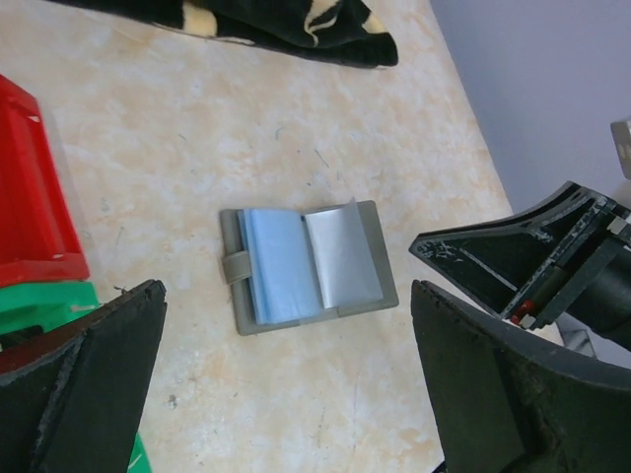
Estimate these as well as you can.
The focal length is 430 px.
Quick one: the spot at (53, 135) nearer the lens than the spot at (225, 58)? Reply YES or NO. Answer: YES
Work out whether the spot at (124, 301) or the spot at (324, 239) is the more distant one. Reply in plain English. Answer: The spot at (324, 239) is deeper.
the depth at the spot at (487, 251)? Report lengths in inches. Reply in plain English. Answer: Its depth is about 12.0 inches.
The spot at (334, 409) — depth? Report lengths in inches. Reply in plain English. Answer: The camera is 14.5 inches from the spot at (334, 409).
